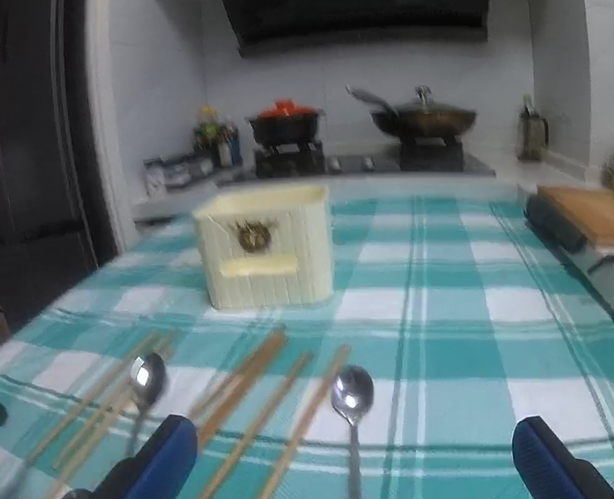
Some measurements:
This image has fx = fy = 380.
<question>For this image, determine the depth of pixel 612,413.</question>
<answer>About 8.4 inches</answer>
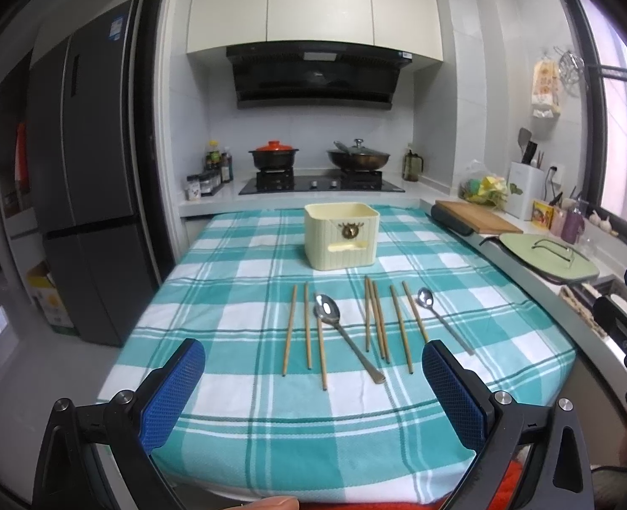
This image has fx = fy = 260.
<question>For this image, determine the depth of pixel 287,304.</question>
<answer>About 18.8 inches</answer>
